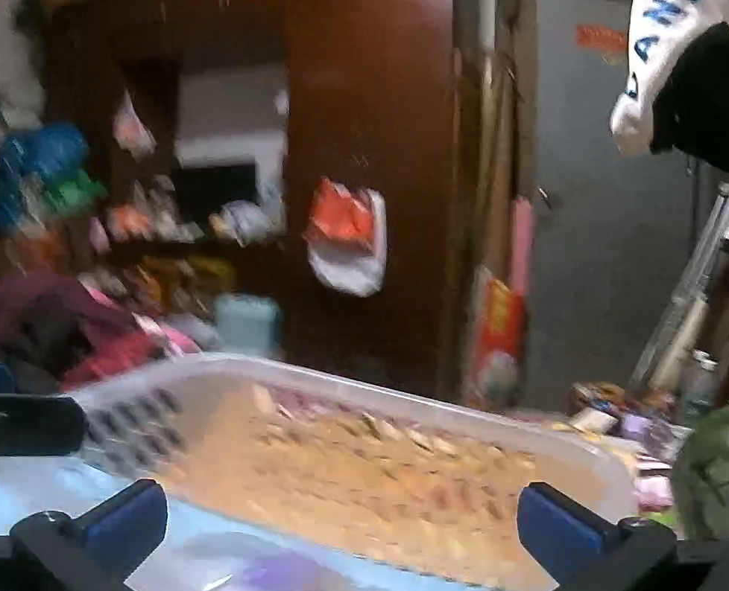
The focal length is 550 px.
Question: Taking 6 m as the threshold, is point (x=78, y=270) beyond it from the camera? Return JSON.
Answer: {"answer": false}

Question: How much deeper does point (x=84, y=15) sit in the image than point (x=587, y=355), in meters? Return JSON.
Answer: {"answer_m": 0.46}

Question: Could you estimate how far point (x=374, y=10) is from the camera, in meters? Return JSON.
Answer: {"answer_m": 2.27}

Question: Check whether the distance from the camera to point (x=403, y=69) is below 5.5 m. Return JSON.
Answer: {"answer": true}

